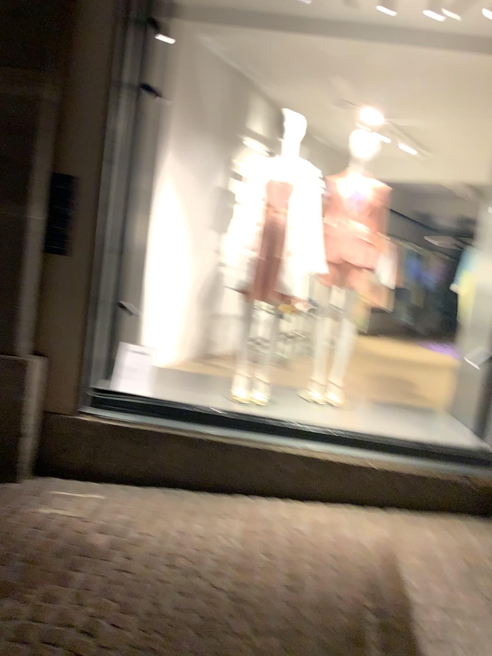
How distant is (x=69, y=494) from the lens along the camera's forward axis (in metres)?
2.93

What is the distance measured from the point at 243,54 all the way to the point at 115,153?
6.42 feet

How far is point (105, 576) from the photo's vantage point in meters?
2.25

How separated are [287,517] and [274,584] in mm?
435

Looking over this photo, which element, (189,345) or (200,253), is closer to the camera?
(200,253)

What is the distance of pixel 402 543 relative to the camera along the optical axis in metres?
2.57

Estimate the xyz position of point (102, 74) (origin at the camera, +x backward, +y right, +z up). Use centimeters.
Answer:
(-304, -80, 138)

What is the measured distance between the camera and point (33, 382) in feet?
10.3

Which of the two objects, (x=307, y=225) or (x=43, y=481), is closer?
(x=43, y=481)

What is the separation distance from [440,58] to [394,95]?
0.60m

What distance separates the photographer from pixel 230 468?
3115 mm

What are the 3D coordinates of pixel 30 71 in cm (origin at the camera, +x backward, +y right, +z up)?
(-290, -114, 133)

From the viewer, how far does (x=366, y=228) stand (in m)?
3.52

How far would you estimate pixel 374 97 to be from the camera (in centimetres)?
454

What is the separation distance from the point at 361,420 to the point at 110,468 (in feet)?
5.41

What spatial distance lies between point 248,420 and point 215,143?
177 centimetres

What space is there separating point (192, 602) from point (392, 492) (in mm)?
1422

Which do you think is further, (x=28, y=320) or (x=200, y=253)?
(x=200, y=253)

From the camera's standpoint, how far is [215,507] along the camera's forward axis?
2.81 meters

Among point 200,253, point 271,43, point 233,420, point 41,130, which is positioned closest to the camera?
point 41,130

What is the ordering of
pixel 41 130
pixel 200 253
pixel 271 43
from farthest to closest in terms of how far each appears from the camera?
pixel 271 43 > pixel 200 253 > pixel 41 130

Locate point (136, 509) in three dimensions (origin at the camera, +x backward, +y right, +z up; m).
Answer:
(-2.78, -0.56, -0.97)

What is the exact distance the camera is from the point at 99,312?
314cm
